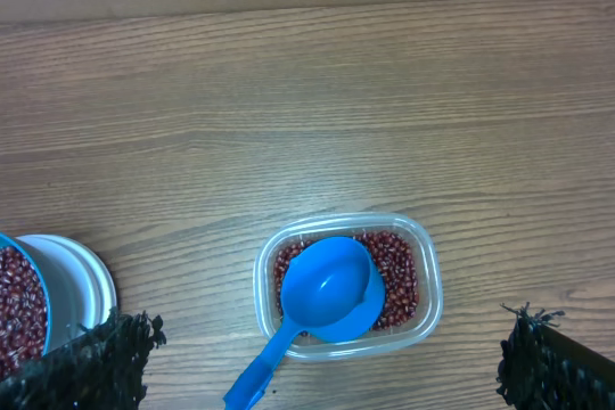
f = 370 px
Relative to the hand, does the bowl at x=316, y=228 fall on the left or right?
Options: left | right
left

the small blue scoop less than 0.08 metres from the end effector fingertips
Options: Yes | No
No

Still short of the bowl at x=316, y=228 after the jaws advance 0.3 metres straight ahead?
Options: No | Yes
No

